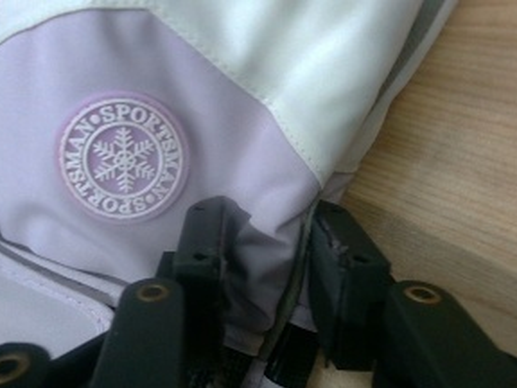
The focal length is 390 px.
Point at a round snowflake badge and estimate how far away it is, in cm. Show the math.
Pixel: (124, 157)
Endpoints: (104, 99), (138, 216)
Span in the image = √((138 - 104)² + (216 - 99)²) = 122 px
Real span ≈ 2.9 cm
Depth = focal length · real span / span in the image = 390 · 2.9 / 122 = 9.3 cm
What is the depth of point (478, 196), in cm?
10.6
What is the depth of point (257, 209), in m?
0.094
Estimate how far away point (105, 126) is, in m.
0.094
